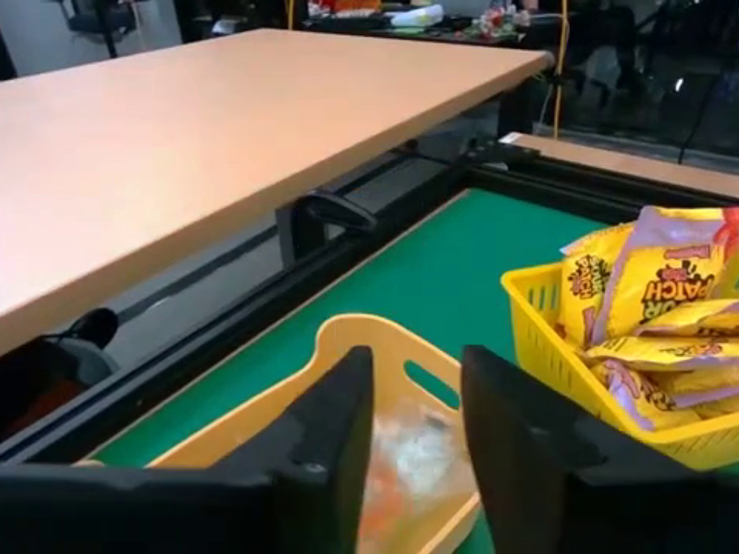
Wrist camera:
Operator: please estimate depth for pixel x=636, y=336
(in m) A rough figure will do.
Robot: 0.26 metres
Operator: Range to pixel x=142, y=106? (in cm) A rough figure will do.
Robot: 69 centimetres
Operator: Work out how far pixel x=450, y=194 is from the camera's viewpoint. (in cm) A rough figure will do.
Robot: 48 centimetres
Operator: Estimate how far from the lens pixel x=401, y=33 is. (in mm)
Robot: 1697 millimetres
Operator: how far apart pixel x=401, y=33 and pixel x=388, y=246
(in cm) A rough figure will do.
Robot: 152 centimetres
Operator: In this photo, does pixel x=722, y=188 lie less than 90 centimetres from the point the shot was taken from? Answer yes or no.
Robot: Yes
